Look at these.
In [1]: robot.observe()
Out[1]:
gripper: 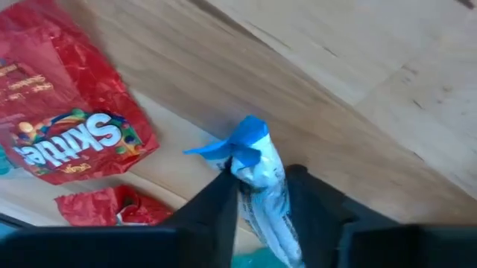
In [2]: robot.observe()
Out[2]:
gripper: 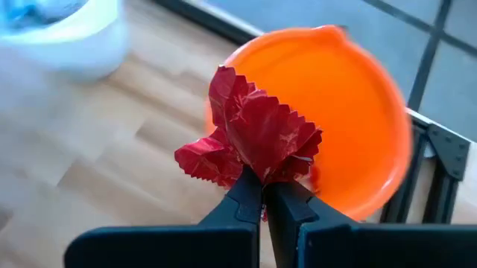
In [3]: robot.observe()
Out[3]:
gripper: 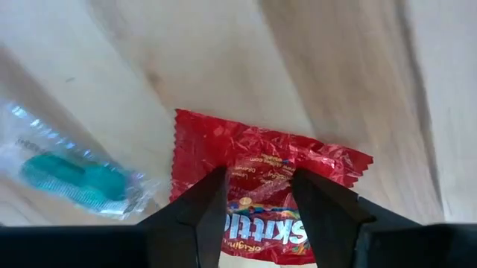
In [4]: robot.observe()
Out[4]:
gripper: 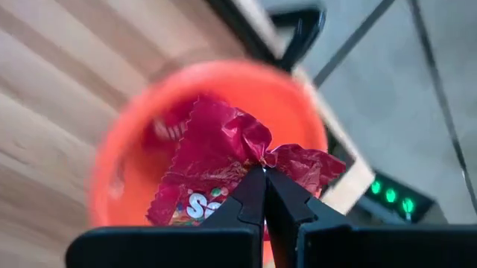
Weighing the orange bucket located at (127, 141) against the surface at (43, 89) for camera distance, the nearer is the orange bucket located at (127, 141).
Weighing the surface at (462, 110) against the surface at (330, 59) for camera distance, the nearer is the surface at (330, 59).
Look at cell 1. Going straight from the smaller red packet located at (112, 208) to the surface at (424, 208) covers 0.149 m.
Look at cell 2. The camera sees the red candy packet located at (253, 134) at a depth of 0.092 m.
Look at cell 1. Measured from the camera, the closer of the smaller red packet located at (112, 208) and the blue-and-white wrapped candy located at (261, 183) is the blue-and-white wrapped candy.
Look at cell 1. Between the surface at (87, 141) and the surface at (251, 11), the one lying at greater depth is the surface at (87, 141).
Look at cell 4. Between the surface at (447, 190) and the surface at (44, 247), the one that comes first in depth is the surface at (44, 247).
